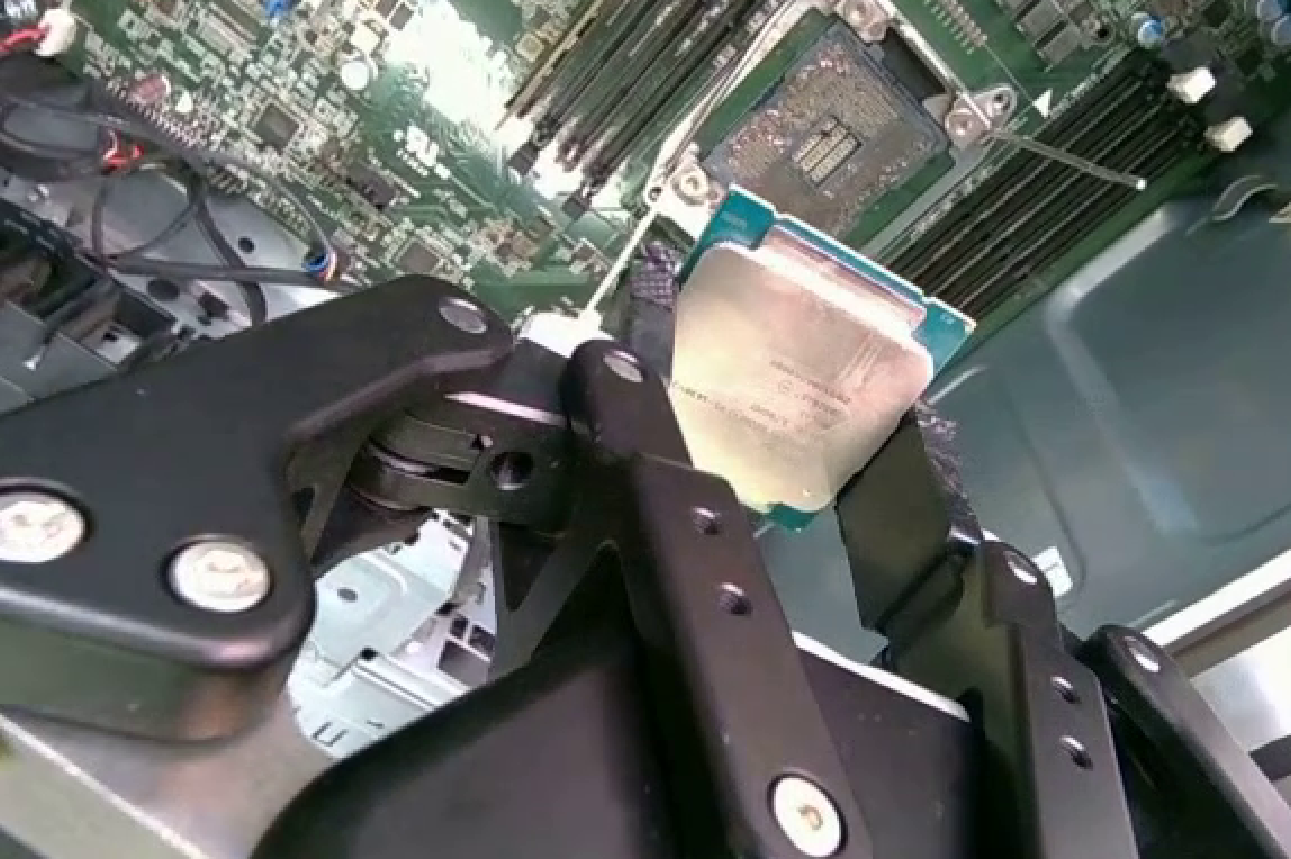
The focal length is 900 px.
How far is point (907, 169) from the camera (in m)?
0.279
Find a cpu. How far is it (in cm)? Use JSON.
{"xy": [804, 365], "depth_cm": 14.3}
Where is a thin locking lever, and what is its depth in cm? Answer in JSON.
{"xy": [1073, 156], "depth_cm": 27.5}
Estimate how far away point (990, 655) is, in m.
0.101
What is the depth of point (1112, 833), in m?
0.078
